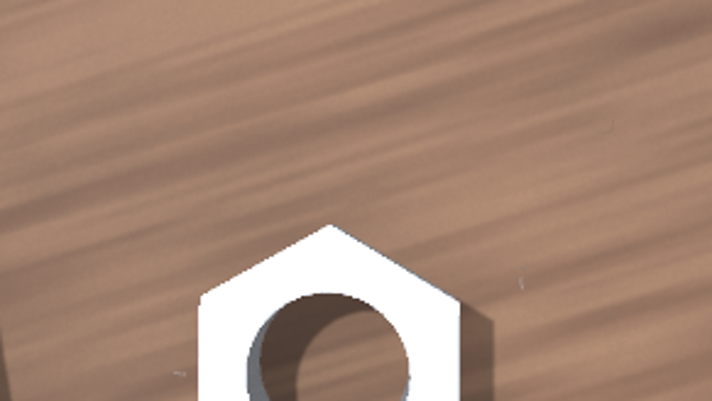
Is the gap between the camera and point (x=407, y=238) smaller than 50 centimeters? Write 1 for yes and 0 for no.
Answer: 1
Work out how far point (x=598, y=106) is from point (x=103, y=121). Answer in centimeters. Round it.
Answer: 8 centimeters
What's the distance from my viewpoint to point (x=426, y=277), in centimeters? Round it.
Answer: 22 centimeters
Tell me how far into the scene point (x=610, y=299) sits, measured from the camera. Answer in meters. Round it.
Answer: 0.22 meters
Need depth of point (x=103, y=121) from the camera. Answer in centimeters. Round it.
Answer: 22 centimeters
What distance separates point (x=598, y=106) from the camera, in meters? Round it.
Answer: 0.22 meters
